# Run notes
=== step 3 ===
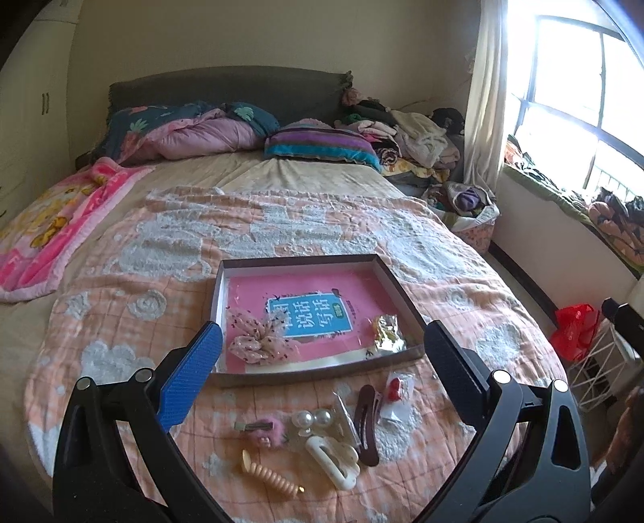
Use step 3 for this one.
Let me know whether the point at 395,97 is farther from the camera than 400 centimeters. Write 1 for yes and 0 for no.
0
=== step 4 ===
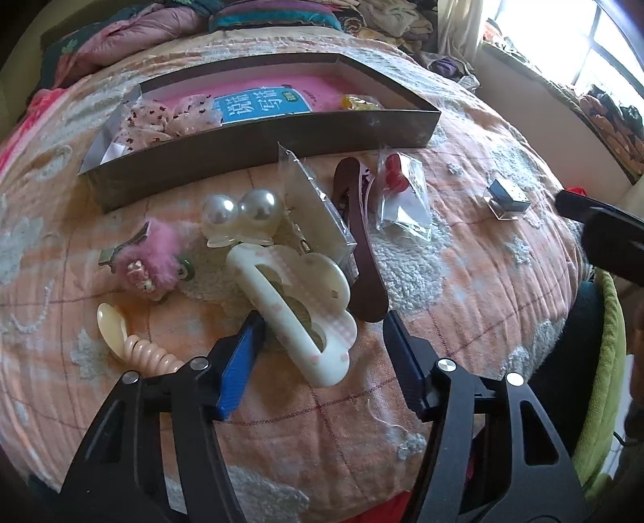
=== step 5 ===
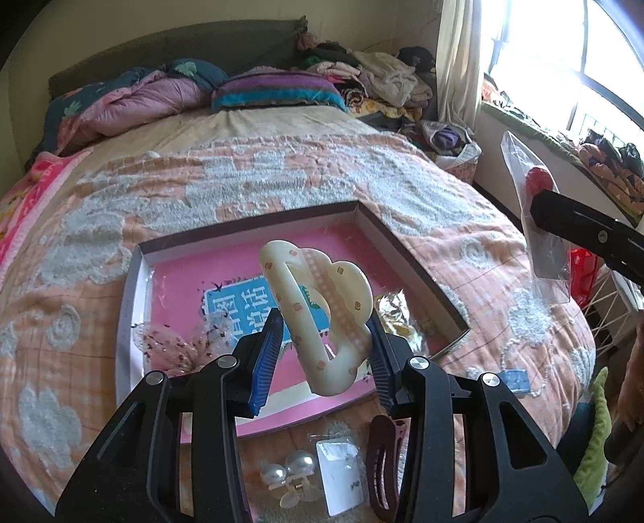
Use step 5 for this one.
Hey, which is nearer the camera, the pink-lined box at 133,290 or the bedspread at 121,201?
pink-lined box
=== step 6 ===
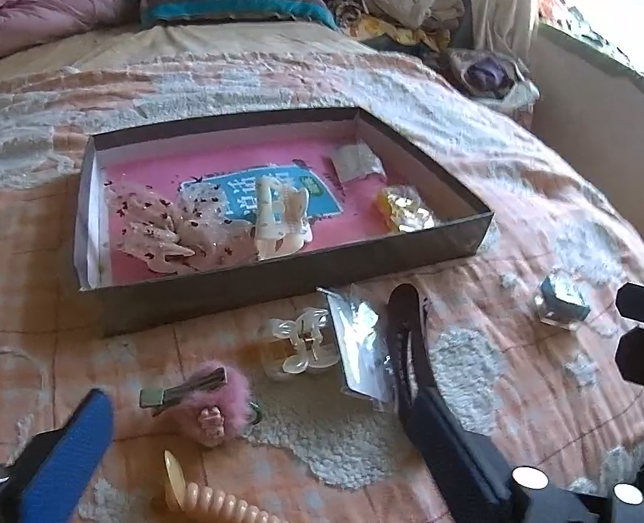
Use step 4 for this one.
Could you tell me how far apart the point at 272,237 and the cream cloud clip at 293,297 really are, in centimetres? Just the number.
3.6
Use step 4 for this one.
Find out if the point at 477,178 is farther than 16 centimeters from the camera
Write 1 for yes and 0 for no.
1
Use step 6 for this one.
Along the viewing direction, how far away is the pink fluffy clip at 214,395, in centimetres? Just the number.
16.7
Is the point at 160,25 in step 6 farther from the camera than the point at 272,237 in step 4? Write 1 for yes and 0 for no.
1
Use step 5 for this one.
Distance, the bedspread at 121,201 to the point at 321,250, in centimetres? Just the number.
39.1
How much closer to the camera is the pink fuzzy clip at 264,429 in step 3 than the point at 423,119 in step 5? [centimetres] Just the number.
126.0
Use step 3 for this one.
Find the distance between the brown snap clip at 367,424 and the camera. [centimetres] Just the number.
23.8
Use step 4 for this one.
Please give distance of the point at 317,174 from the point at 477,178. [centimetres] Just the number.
16.5
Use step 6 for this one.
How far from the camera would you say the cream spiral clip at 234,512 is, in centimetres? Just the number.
14.8
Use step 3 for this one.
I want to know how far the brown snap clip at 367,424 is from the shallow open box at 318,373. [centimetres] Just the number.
8.8
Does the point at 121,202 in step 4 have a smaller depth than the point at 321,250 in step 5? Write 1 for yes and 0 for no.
1
